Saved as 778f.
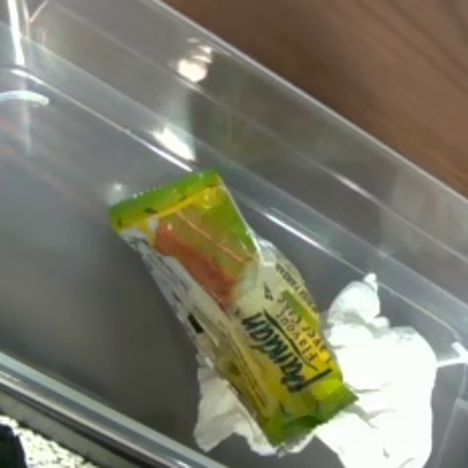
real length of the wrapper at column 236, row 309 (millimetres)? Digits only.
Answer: 128
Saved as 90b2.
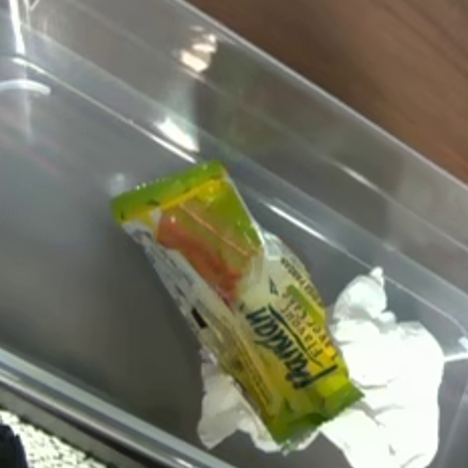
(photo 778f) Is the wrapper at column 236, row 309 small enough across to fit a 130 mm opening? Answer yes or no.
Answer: yes
